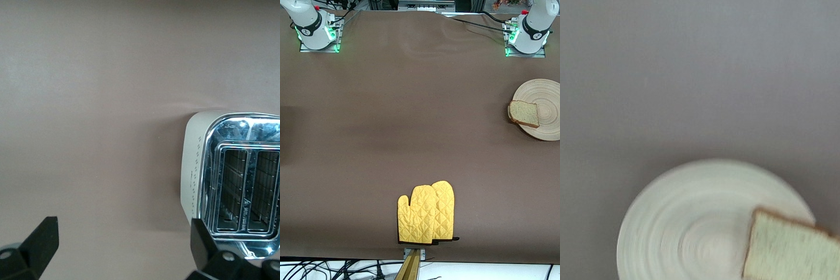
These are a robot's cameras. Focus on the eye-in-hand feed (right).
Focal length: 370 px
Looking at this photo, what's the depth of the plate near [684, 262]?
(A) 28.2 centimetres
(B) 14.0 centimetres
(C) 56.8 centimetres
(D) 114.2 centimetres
(C)
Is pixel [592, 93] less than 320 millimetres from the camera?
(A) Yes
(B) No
(B)
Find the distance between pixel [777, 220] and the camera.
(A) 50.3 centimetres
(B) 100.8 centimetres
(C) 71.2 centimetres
(A)
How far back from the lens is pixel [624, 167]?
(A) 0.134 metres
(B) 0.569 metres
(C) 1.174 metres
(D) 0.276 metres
(B)
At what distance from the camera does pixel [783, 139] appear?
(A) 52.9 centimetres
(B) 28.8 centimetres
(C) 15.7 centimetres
(A)
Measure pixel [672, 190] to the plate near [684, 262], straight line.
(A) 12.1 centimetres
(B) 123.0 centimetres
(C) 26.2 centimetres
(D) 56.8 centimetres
(A)
